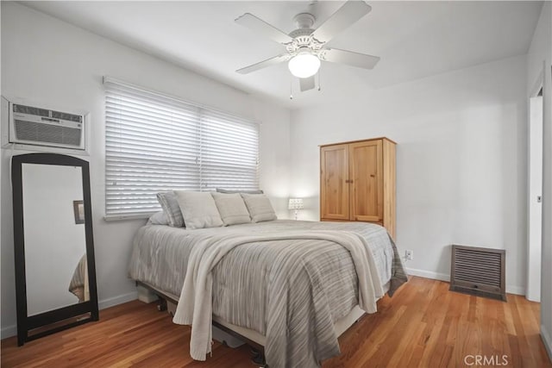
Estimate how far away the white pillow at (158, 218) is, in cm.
274.4
